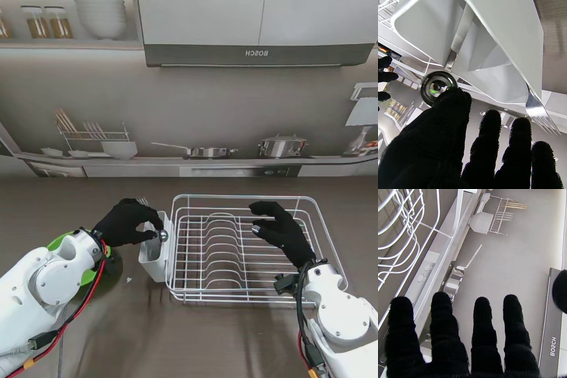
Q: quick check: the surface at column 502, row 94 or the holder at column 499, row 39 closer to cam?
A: the holder at column 499, row 39
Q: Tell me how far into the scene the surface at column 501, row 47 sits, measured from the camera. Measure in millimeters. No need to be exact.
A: 81 mm
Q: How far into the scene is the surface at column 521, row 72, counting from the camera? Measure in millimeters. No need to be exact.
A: 104 mm
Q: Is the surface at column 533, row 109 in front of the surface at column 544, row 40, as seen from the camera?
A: yes
